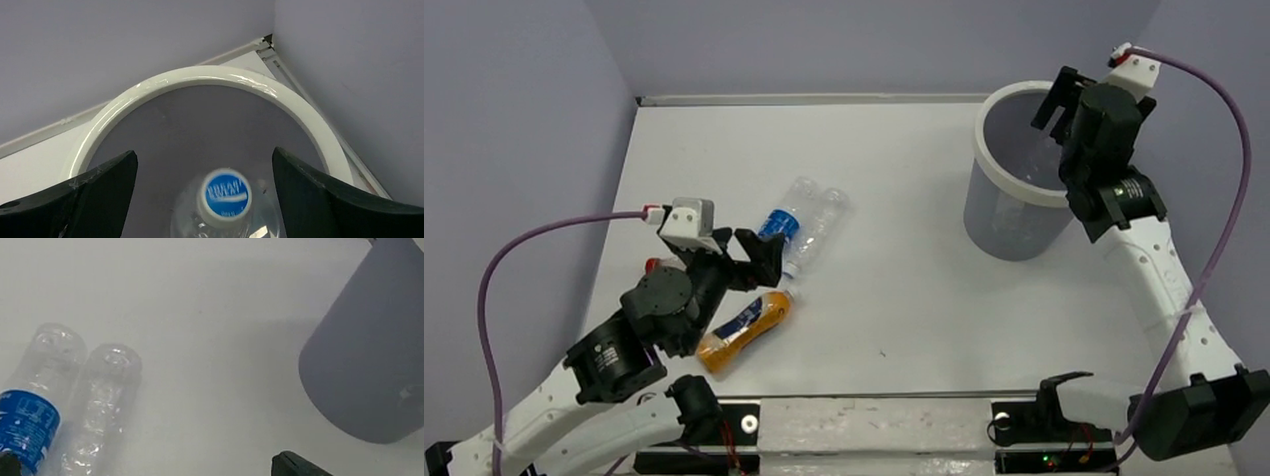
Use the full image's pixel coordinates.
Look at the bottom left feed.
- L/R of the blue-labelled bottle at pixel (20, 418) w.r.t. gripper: left
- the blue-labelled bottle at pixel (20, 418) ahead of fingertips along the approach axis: 6.8 in
